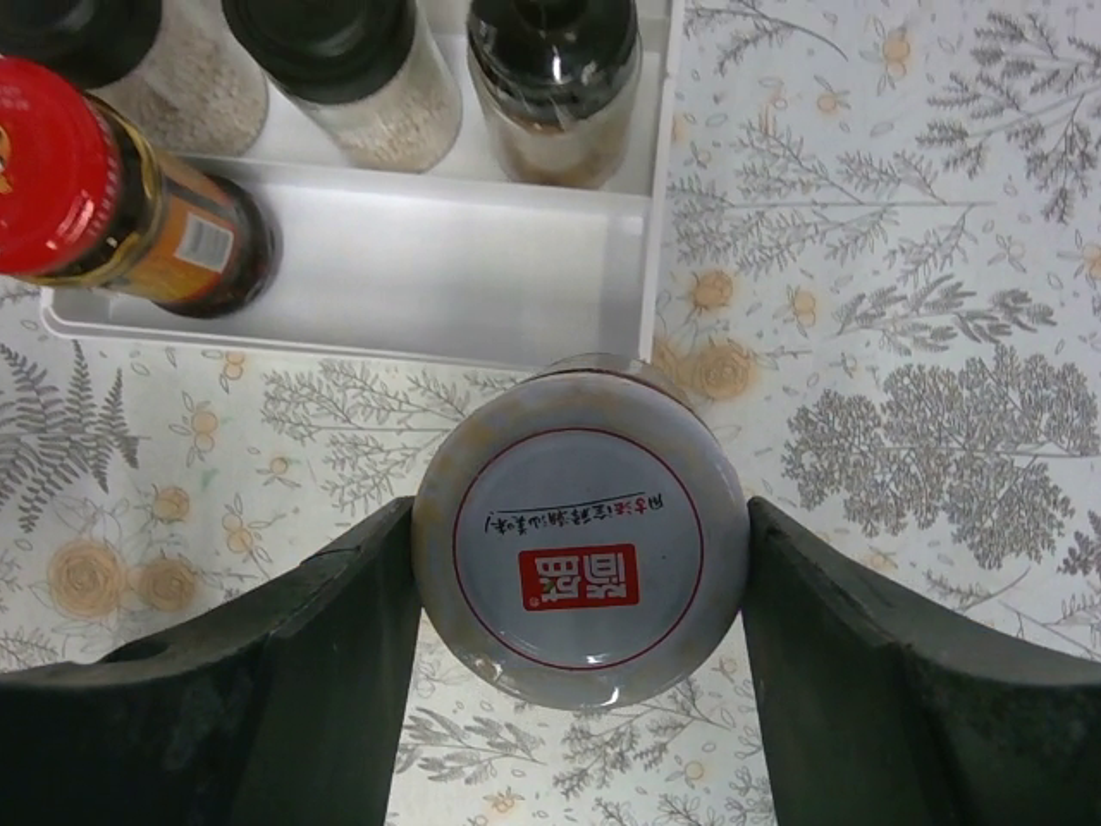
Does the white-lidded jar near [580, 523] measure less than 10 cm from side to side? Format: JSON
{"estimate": true}

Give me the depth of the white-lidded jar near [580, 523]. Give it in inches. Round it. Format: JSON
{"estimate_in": 5}

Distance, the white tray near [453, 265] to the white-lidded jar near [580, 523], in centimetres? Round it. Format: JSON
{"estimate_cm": 26}

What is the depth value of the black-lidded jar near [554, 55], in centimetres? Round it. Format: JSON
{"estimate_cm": 24}

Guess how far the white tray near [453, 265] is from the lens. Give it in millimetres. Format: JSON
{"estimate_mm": 359}

